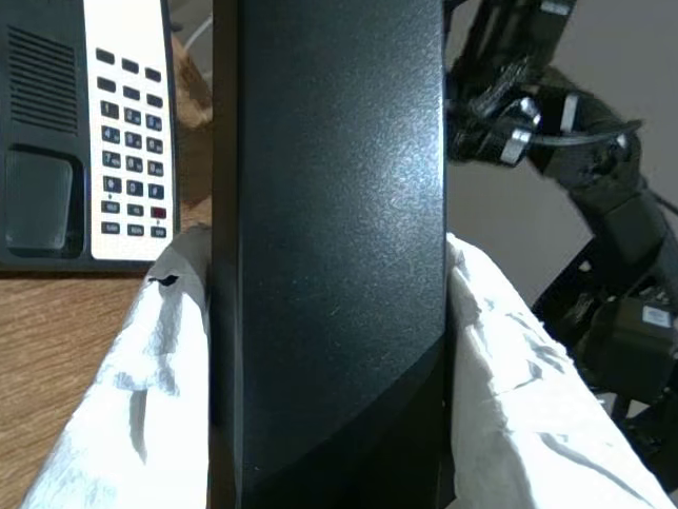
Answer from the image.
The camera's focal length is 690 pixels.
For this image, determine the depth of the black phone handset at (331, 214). 9.4 cm
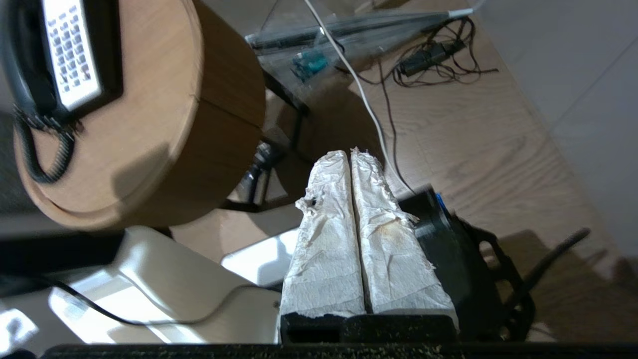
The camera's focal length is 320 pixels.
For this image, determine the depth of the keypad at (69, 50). 44.3 cm
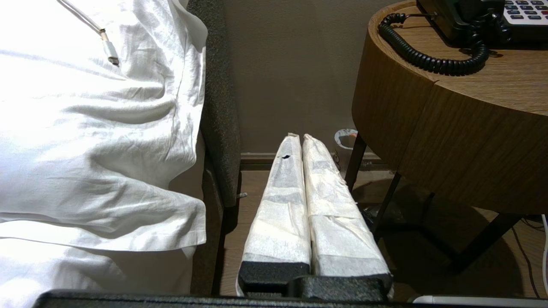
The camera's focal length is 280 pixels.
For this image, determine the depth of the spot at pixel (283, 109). 86.0 cm
